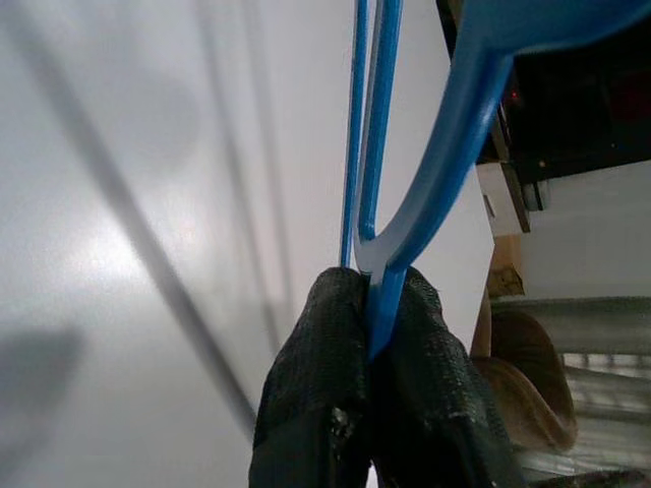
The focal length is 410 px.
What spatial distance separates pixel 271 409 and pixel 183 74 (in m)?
0.148

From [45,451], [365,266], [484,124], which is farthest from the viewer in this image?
[45,451]

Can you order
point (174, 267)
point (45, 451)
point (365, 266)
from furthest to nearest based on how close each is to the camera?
point (174, 267) → point (45, 451) → point (365, 266)

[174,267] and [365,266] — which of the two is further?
[174,267]

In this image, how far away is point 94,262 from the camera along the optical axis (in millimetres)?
127

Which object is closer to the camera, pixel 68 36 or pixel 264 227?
pixel 68 36

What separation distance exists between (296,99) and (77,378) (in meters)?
0.177

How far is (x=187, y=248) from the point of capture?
15.9cm

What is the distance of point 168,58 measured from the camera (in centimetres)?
16.1

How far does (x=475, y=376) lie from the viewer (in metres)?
0.063

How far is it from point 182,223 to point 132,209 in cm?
2.1

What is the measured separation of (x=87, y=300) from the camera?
0.124 metres

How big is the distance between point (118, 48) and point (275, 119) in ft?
0.285

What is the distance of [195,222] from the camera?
164mm

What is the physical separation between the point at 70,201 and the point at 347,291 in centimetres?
9.5

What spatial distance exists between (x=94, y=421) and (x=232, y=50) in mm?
162

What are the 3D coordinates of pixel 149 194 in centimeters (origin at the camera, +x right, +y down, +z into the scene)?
(-6.2, -1.6, 14.7)

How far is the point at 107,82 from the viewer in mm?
139

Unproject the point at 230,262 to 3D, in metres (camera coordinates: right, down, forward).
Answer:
(-0.039, 0.010, 0.176)

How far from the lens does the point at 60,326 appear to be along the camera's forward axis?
0.117 metres

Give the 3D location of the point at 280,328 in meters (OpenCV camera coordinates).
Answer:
(-0.020, 0.043, 0.198)

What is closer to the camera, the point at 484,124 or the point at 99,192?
the point at 484,124

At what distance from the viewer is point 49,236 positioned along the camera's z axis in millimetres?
117
